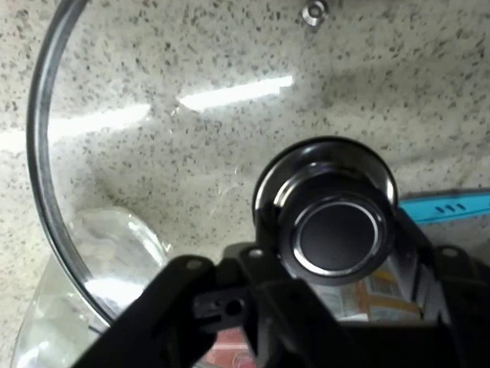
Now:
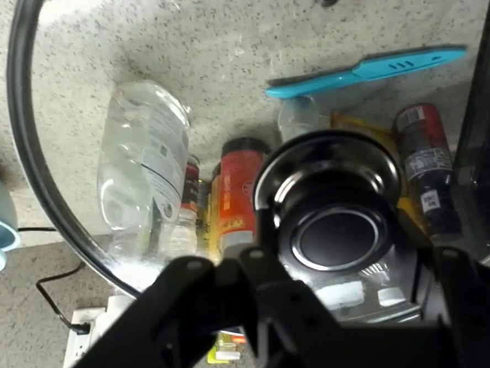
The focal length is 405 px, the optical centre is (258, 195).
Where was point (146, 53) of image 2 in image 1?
[121, 173]
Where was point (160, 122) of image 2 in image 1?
[127, 264]
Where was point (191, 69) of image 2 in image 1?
[178, 196]
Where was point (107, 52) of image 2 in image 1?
[68, 168]
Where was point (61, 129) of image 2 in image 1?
out of view
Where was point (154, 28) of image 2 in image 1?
[137, 141]
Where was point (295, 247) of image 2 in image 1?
moved
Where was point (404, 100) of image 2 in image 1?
hidden
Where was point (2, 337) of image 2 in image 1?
out of view
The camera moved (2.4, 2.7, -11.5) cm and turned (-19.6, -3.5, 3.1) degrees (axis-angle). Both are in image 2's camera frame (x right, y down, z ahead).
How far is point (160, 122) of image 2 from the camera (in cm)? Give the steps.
Match in image 1: (127, 264)
Lens distortion: small
Corrected for the turn = (127, 264) rotated by (19.6, 3.5, -3.1) degrees = (154, 130)
Disparity in y = 130 - 122 = 8 px, too small to triangulate
Estimated depth ~ 42.0 cm
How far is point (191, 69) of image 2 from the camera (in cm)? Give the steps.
Match in image 1: (178, 196)
Lens distortion: small
Corrected for the turn = (178, 196) rotated by (19.6, 3.5, -3.1) degrees = (196, 57)
Disparity in y = 57 - 69 = -12 px
Pixels from centre = 57 - 195 = -138 px
Depth = (focal length * move down - pixels from centre * move ahead) / disparity = (405 * 2.7 - (-138) * (-11.5)) / (-12) = (1093.5 - 1587) / (-12) = -493.5 / (-12) = 41.1 cm
